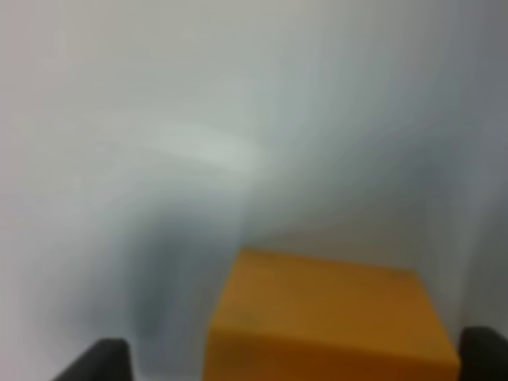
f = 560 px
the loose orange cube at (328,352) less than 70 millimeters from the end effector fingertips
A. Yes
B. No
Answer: A
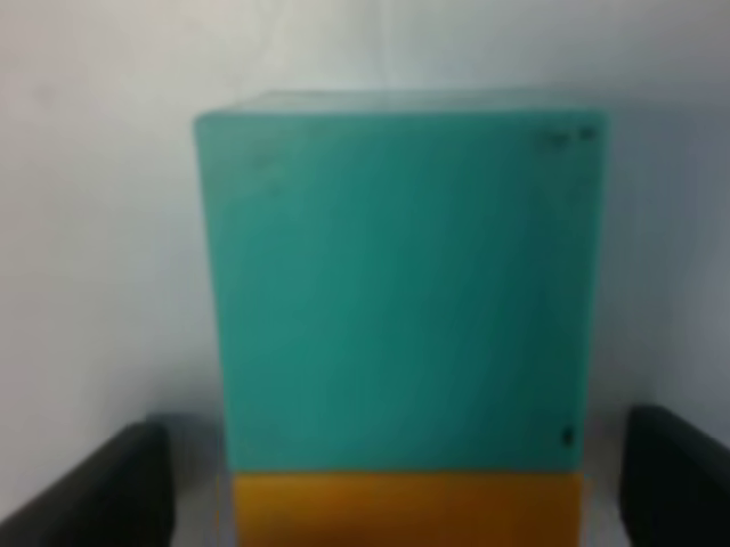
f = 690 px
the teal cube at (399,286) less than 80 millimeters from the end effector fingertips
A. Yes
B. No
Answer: A
